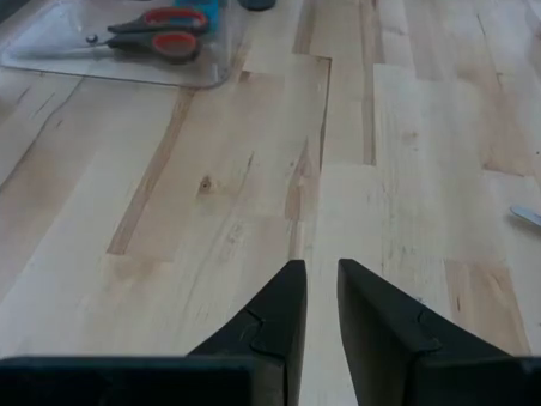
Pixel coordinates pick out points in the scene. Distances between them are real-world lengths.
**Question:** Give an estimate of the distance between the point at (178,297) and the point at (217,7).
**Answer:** around 32.3 centimetres

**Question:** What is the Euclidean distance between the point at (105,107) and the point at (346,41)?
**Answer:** around 26.2 centimetres

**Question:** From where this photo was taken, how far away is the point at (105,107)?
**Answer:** around 34.4 centimetres

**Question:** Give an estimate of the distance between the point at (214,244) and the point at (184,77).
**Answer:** around 19.4 centimetres

